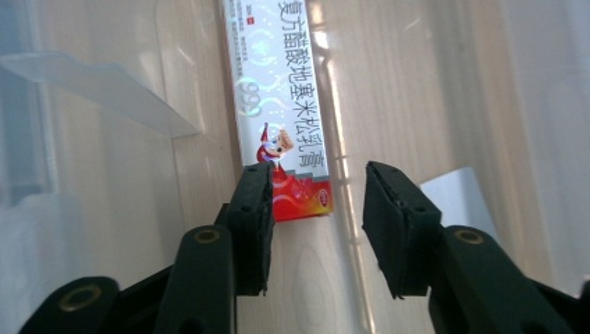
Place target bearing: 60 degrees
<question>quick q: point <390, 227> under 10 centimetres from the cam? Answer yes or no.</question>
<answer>yes</answer>
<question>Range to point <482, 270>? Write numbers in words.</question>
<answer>six centimetres</answer>
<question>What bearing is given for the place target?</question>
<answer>The place target's bearing is 60 degrees.</answer>
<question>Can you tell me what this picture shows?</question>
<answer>A black two-fingered gripper is reaching over a wood-grained surface with clear plastic walls and a divider, where a white and red box with Chinese writing lies near a plain white item.</answer>
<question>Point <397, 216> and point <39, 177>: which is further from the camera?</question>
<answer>point <39, 177></answer>
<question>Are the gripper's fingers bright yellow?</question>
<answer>No, they're black.</answer>
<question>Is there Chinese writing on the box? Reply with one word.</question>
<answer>Yes</answer>
